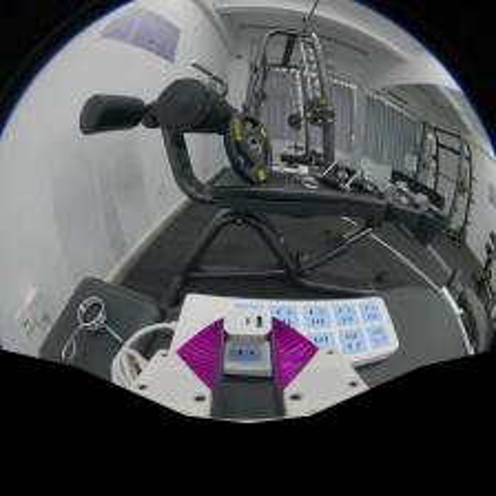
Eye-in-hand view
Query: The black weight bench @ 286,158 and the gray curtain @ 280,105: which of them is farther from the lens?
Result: gray curtain
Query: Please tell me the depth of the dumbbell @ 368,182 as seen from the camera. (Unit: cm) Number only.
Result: 68.6
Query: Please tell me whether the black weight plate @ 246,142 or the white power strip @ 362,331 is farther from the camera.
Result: black weight plate
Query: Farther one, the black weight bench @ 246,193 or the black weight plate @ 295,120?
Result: black weight plate
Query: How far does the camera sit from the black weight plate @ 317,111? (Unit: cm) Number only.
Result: 143.7
